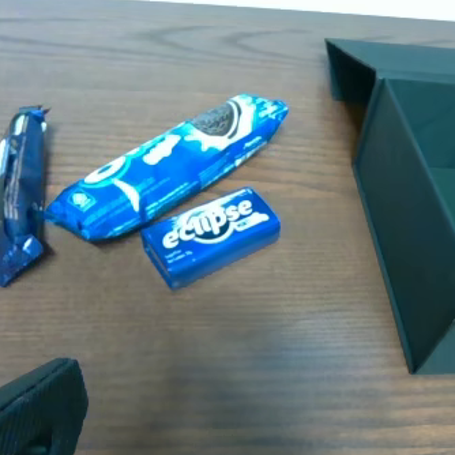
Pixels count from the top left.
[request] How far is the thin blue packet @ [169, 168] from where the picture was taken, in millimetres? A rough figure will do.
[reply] 279 mm
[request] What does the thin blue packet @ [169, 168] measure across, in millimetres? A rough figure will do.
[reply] 42 mm
